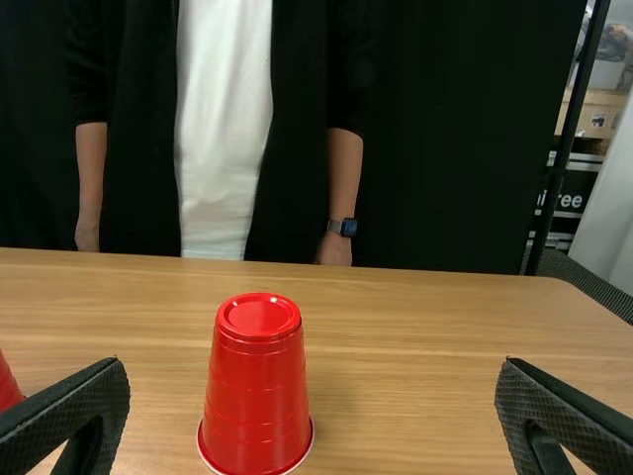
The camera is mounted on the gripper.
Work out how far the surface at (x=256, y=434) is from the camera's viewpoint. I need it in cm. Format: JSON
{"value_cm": 27.3}
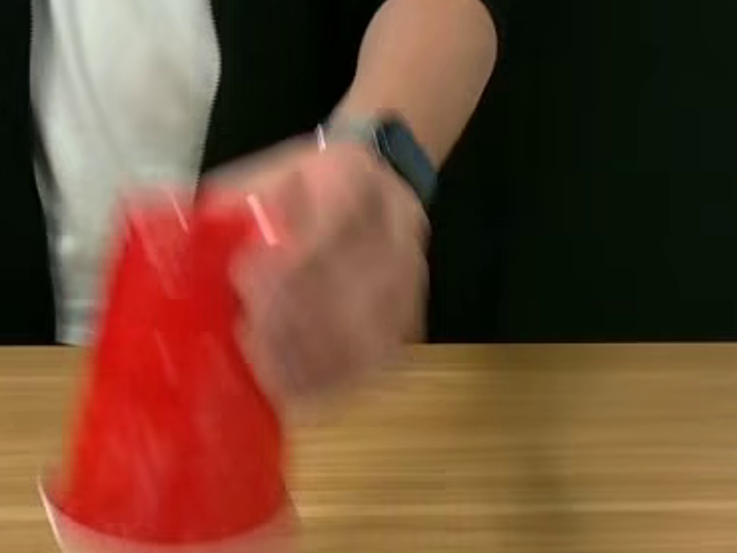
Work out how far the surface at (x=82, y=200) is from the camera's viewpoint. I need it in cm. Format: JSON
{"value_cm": 62.9}
